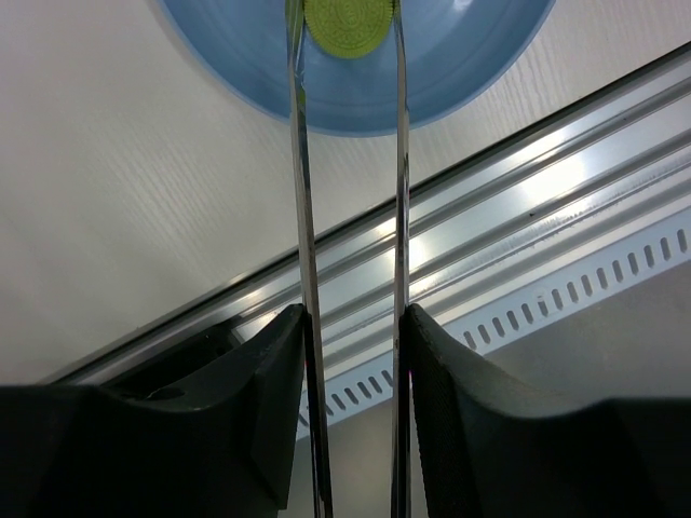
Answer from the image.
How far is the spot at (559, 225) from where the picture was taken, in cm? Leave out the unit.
27.1
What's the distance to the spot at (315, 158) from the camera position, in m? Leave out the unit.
0.248
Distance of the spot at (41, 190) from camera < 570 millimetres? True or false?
True.
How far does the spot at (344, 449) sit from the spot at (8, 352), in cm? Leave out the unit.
26.0
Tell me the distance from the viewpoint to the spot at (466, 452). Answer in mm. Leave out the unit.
62
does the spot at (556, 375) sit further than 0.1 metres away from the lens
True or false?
True.
